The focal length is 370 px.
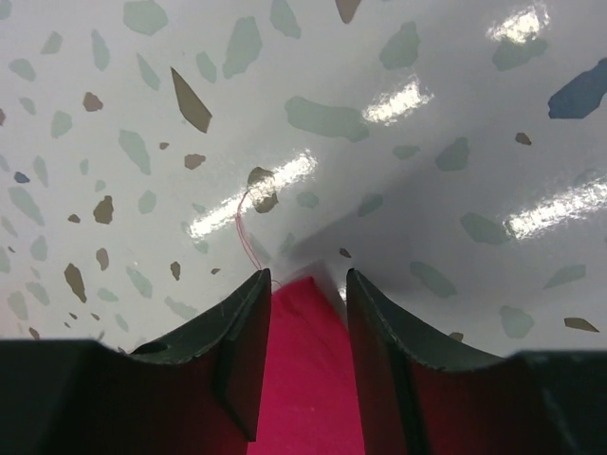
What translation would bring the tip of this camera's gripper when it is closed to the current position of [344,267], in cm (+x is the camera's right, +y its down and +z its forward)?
(1.5, -0.4, 0.2)

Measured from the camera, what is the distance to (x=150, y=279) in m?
0.192

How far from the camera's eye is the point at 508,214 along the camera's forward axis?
0.123 meters

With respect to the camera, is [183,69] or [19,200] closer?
[183,69]

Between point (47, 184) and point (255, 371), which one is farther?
point (47, 184)

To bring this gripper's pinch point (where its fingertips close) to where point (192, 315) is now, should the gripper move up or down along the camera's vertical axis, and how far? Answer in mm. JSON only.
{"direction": "down", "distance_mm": 24}

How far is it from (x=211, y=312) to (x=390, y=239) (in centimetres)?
7.3

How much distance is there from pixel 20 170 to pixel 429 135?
8.18 inches

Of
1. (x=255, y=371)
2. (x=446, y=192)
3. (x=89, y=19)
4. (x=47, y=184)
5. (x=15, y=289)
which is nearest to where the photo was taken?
(x=255, y=371)

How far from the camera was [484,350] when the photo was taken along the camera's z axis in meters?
0.143

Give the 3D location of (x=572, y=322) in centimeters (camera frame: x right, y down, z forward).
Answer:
(9.1, 3.1, 12.8)

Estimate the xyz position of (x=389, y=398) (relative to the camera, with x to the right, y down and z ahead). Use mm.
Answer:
(14, 30, 68)

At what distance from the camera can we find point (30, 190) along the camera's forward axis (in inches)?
7.85

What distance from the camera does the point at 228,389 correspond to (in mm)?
72

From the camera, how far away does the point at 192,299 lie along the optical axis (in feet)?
0.613

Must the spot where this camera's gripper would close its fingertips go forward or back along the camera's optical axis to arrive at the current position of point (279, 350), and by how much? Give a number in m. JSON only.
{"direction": "forward", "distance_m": 0.027}

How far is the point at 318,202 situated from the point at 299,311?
5.0 centimetres

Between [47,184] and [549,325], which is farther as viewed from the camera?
[47,184]

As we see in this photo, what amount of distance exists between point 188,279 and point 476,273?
0.426 ft

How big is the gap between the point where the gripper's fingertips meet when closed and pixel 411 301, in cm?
4.2

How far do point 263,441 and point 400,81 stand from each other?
193 mm

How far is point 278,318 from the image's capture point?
0.554ft

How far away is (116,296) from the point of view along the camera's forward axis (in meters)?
0.206

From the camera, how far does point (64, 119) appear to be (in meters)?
0.174

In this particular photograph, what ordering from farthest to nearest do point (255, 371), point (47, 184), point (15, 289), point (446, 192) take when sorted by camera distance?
point (15, 289) > point (47, 184) > point (446, 192) > point (255, 371)

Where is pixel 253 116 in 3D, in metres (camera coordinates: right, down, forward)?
(-0.022, -0.045, 0.142)

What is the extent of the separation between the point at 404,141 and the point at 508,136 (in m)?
0.032
